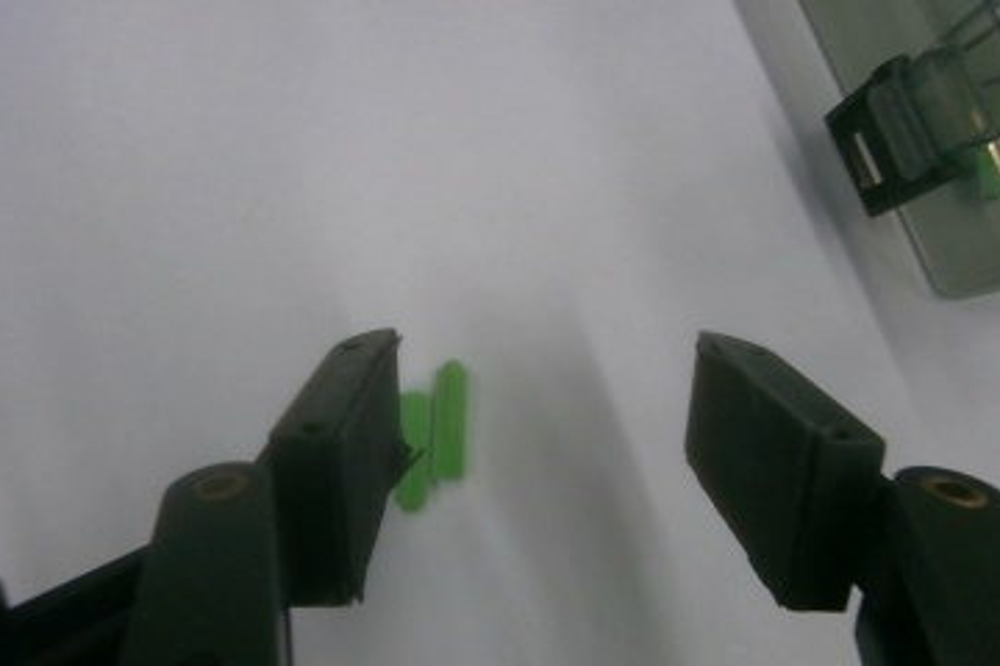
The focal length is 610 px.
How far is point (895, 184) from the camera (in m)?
0.128
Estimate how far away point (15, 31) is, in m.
0.145
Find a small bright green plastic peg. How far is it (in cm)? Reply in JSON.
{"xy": [448, 442], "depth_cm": 13.4}
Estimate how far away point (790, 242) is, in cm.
14.4
